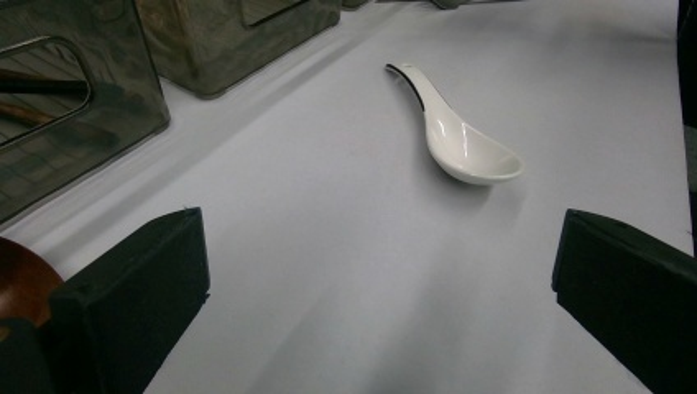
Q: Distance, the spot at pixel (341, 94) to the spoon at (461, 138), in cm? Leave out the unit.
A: 8.3
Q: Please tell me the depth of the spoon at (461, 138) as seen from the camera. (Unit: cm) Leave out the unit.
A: 20.0
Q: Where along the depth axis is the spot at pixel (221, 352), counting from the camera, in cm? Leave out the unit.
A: 12.7
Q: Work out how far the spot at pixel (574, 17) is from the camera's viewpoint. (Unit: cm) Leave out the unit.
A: 35.7
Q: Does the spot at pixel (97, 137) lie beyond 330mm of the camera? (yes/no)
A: No.
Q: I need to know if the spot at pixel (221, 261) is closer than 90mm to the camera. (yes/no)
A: No.
